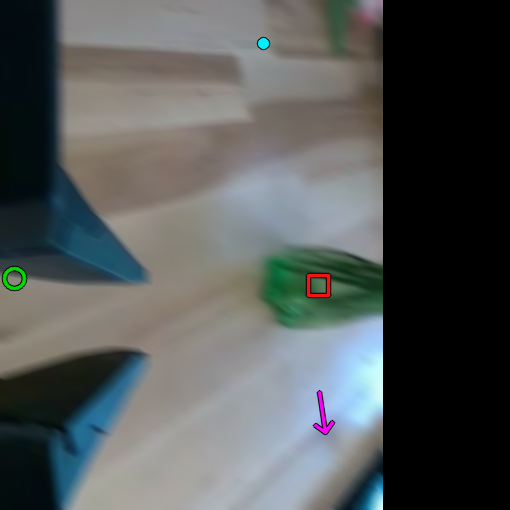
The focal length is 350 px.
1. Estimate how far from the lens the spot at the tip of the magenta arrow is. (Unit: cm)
Roughly 30.4 centimetres from the viewpoint.
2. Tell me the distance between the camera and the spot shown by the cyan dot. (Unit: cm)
Somewhere near 27.2 centimetres.
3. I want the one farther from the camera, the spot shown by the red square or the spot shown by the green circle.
the spot shown by the red square
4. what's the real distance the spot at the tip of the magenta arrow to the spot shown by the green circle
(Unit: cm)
Estimated: 29.4 centimetres.
